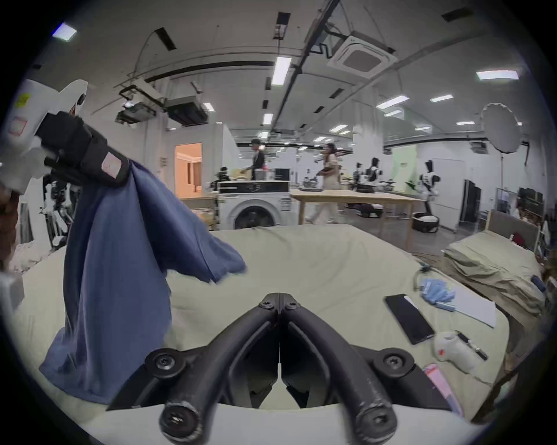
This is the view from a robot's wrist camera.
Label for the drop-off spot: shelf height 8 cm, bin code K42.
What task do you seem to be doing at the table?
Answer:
Handling or folding a cloth.
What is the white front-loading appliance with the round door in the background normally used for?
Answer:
It is normally used for washing clothes and other laundry.
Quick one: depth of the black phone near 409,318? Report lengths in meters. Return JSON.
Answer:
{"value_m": 0.3}
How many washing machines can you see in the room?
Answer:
There is one washing machine.
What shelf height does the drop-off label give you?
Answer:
8 cm
